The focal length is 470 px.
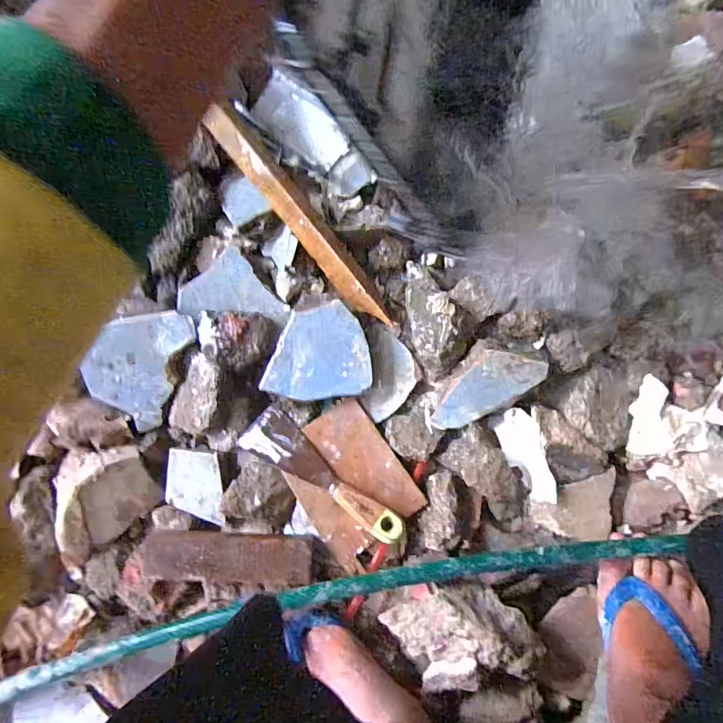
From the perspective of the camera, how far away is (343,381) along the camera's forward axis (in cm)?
53.0

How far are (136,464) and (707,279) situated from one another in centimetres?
67.2

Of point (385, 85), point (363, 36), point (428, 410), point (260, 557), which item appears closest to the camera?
point (363, 36)

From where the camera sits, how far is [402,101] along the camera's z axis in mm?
378

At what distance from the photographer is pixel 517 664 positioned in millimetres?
461

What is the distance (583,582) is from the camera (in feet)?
1.673

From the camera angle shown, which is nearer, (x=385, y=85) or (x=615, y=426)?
(x=385, y=85)

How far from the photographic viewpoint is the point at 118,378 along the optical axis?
529 millimetres

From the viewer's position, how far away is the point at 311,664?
465mm

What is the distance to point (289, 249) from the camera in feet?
1.849

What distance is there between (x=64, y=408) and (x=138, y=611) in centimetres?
24.3

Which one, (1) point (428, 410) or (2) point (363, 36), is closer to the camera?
(2) point (363, 36)

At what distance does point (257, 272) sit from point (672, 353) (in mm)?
480

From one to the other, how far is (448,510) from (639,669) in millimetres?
211

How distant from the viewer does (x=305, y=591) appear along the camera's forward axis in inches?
18.43

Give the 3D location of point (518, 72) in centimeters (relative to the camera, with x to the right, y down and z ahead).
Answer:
(16.0, -29.4, 48.9)

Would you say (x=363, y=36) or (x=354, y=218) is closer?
(x=363, y=36)

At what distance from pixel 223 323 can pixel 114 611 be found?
0.367m

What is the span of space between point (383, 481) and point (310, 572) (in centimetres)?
12.2

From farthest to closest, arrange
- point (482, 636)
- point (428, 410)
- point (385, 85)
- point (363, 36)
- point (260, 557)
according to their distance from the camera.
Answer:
point (428, 410) > point (260, 557) > point (482, 636) > point (385, 85) > point (363, 36)

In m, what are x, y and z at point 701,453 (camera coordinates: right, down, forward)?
(0.366, 0.099, 0.509)

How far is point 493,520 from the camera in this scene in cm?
53.2

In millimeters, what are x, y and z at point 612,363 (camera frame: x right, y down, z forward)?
(284, 2, 538)
